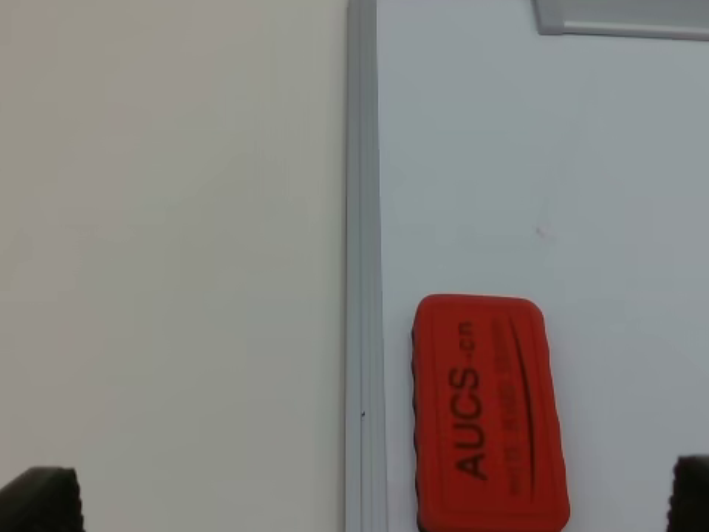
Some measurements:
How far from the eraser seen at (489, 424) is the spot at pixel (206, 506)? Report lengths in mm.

About 120 mm.

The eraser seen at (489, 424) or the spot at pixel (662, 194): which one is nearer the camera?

The eraser seen at (489, 424).

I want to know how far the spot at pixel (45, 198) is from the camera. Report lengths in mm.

About 455 mm.

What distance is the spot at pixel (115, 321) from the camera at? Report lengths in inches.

About 16.2 in.

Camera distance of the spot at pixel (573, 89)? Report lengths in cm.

About 53.5 cm.

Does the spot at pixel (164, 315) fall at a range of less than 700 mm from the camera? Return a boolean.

True

